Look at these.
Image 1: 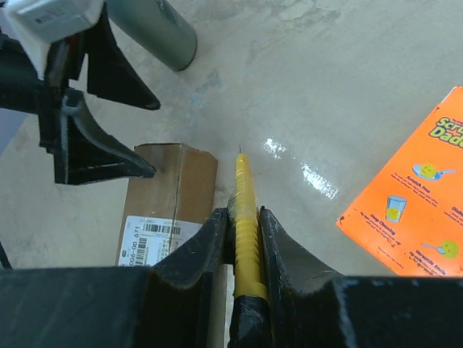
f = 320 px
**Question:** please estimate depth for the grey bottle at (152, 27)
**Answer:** 397 millimetres

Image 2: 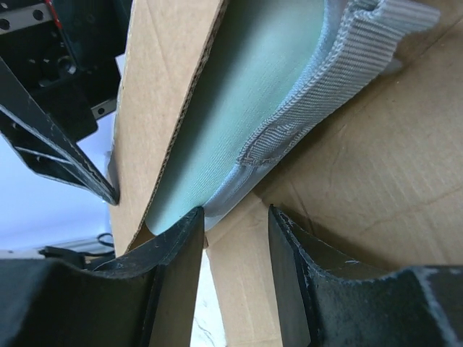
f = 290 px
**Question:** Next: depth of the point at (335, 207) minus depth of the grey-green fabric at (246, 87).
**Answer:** 33 millimetres

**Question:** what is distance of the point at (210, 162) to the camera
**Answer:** 118 millimetres

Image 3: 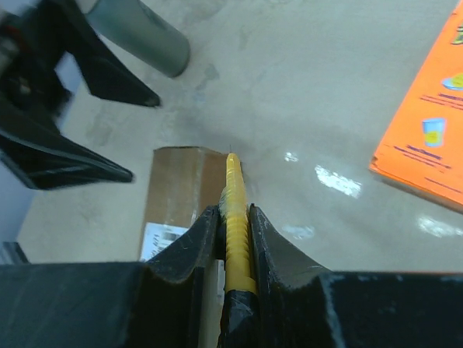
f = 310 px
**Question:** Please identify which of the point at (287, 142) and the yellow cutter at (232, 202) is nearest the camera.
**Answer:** the yellow cutter at (232, 202)

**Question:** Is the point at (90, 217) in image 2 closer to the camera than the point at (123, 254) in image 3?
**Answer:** no

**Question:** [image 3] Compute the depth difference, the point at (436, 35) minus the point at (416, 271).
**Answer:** 232 millimetres

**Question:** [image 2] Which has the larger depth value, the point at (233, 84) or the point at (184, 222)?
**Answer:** the point at (184, 222)

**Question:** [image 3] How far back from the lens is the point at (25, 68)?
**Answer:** 247 millimetres

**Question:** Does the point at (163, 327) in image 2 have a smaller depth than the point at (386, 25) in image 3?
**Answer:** yes

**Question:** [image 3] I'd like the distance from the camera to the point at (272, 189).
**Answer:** 328 millimetres

